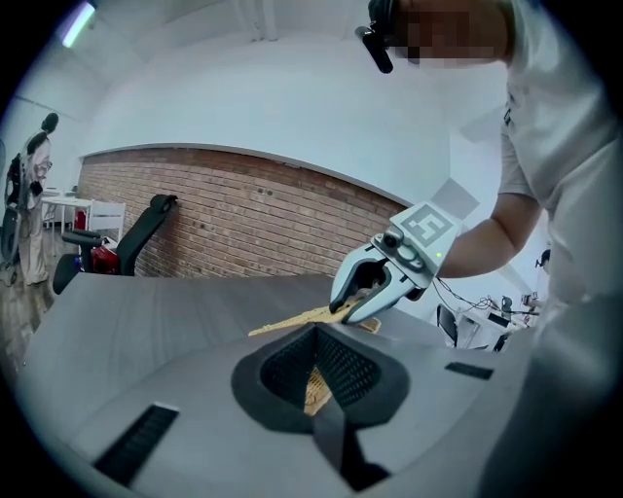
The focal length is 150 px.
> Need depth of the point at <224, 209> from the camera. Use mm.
Roughly 966 millimetres
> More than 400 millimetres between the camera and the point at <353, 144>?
Yes
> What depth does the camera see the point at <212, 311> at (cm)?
Roughly 33.3 centimetres
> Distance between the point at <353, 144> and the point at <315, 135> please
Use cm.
Roughly 25.2 centimetres
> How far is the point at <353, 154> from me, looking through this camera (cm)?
Roughly 83.1 centimetres
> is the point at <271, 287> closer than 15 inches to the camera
No
